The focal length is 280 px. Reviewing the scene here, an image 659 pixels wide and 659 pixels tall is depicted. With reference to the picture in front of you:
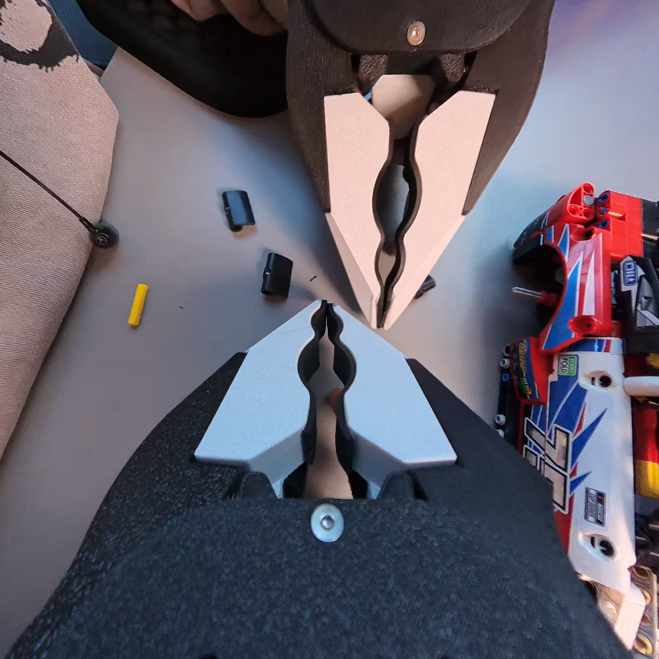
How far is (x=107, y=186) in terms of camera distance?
171mm

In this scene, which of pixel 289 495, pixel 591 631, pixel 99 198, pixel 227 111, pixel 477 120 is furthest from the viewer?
pixel 227 111

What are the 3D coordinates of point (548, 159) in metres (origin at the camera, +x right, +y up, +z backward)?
(0.161, 0.125, -0.204)

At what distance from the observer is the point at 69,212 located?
0.15 meters

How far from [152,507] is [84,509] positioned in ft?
0.41

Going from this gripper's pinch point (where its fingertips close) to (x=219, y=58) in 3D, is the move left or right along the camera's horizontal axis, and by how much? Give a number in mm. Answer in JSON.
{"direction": "left", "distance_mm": 70}

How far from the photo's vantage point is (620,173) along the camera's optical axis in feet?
0.68

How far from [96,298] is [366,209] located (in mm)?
155

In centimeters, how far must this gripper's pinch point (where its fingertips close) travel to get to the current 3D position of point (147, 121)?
17.6

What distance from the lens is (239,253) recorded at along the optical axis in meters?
0.17

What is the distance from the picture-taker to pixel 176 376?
0.15m

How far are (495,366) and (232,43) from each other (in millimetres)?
264

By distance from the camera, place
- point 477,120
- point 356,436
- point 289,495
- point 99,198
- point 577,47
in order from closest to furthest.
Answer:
point 356,436, point 477,120, point 289,495, point 99,198, point 577,47

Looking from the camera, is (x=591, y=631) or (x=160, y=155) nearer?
(x=591, y=631)

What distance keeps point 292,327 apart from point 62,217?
14.7cm

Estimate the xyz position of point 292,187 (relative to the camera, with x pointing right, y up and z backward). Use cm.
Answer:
(-2.4, 9.3, -18.2)

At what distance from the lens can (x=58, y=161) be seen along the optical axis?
15.0 centimetres

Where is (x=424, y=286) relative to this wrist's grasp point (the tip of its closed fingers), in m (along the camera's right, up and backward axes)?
(0.057, 0.011, -0.014)

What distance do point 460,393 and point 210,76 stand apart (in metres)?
0.25

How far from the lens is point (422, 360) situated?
0.16m

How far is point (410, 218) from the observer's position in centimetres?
11.9

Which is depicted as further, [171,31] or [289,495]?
[171,31]

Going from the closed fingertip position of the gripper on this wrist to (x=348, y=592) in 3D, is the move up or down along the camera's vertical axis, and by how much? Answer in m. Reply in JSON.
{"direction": "down", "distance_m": 0.054}

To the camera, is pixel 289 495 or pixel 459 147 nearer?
pixel 459 147

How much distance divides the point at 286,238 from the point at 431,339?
0.357 ft

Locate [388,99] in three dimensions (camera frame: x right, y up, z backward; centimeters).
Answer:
(2.5, 9.9, -11.9)

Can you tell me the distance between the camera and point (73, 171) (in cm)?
15.5
